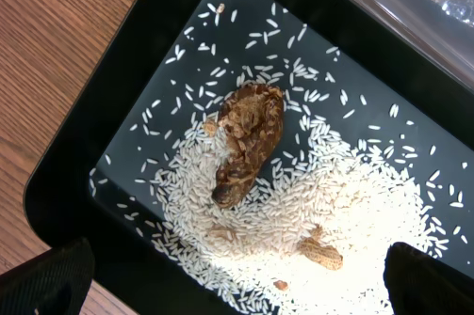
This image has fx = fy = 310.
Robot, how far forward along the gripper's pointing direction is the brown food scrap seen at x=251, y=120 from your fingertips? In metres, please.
0.074
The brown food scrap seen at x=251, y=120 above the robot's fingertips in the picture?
yes
